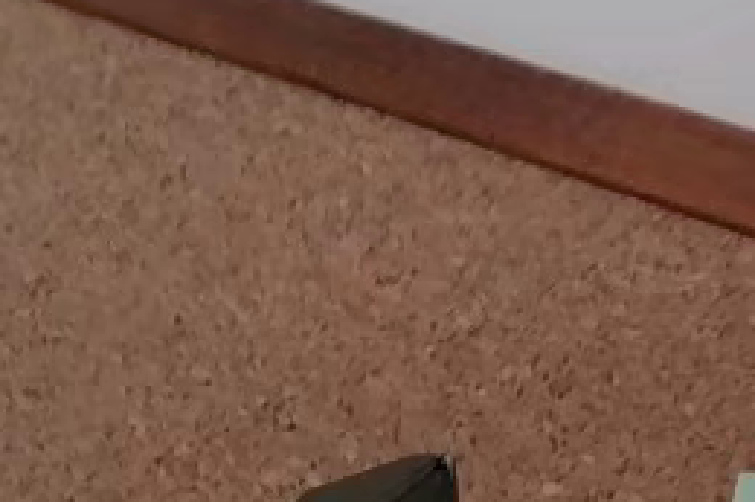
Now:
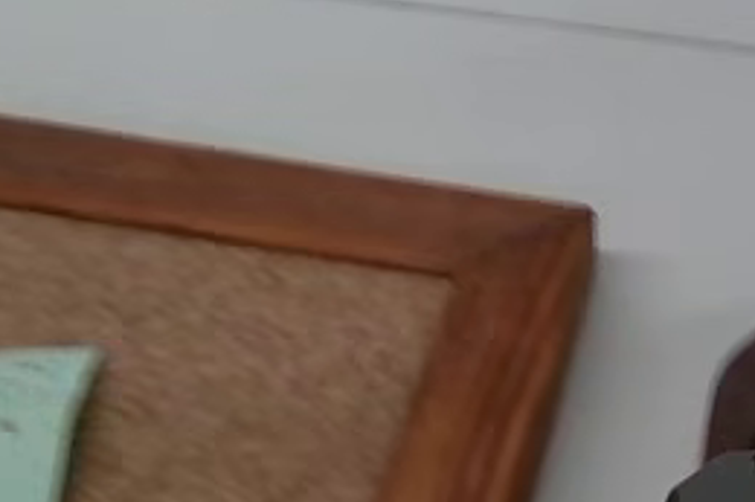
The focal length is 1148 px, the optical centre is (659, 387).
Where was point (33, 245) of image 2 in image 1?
out of view
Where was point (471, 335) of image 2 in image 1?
out of view
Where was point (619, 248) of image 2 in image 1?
out of view
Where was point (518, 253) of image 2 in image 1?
out of view
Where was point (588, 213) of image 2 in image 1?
out of view
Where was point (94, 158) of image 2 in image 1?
out of view
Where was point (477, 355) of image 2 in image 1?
out of view
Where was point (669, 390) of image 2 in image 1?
out of view
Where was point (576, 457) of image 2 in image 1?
out of view
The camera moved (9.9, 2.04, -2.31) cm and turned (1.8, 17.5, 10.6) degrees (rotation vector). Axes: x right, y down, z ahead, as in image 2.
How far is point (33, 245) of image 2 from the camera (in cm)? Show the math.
In image 1: out of view, so can't triangulate
Depth ~ 17.8 cm
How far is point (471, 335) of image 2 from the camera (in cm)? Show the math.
In image 1: out of view, so can't triangulate
Depth ~ 16.8 cm
